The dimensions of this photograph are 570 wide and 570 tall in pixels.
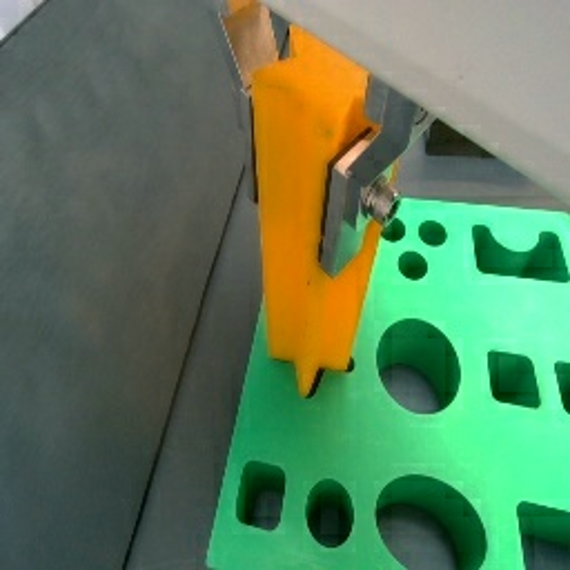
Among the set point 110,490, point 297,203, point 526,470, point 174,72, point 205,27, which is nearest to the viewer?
point 297,203

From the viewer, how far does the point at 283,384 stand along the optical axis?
23.2 cm

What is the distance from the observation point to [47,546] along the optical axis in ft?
0.68

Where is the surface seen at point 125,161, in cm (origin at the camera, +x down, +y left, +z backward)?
(-8.4, 13.5, -30.7)

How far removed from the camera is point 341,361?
0.21 meters

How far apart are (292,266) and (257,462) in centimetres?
9.8

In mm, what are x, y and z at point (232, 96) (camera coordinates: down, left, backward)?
(-177, 56, -430)

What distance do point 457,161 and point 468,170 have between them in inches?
0.59

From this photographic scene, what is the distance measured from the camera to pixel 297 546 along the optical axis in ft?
0.61

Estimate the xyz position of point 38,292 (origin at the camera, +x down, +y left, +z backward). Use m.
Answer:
(0.003, 0.164, -0.237)

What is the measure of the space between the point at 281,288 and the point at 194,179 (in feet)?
0.69

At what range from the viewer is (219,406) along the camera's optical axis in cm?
28.3

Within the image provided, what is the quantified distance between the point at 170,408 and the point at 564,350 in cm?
28.1

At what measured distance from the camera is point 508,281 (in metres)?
0.25

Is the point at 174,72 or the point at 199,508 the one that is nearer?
the point at 199,508

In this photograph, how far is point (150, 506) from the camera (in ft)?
0.83

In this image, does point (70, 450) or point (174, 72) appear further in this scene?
point (174, 72)

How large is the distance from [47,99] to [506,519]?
1.239 feet

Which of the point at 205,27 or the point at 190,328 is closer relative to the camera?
the point at 190,328

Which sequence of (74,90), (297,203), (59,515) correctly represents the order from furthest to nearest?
1. (74,90)
2. (59,515)
3. (297,203)

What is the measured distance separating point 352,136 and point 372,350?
5.32 inches

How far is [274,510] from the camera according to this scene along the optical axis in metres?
0.23

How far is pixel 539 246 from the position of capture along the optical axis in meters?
0.27
